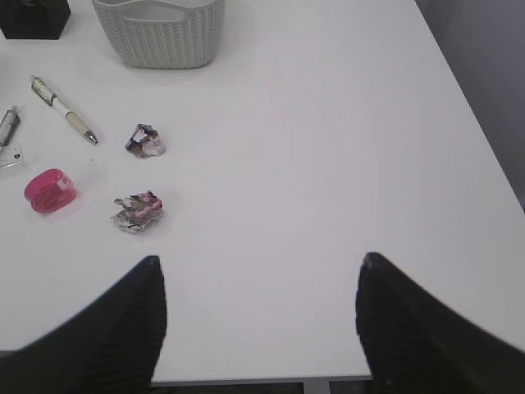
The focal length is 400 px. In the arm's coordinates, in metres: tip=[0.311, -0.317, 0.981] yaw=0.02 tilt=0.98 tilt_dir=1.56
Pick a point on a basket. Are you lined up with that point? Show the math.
Basket: pixel (160, 34)
Spot straight below the gripper: (243, 368)
Offset right in the picture ≈ -0.100 m
Offset up in the picture ≈ 0.355 m
Picture right, in the arm's axes = (cos(yaw), sin(yaw)) = (cos(0.02), sin(0.02)) = (1.000, 0.020)
Picture up, in the arm's axes = (-sin(yaw), cos(yaw)) = (-0.020, 1.000)
Move = offset right × picture right + offset up × picture up = -0.100 × (1.000, 0.020) + 0.355 × (-0.020, 1.000) = (-0.107, 0.353) m
Target = tip + move = (0.311, -0.317) + (-0.107, 0.353) = (0.204, 0.036) m
Length of the move = √((-0.107)² + 0.353²) = 0.369 m
Lined up (within 0.02 m)? 0.369 ≥ 0.02, so no
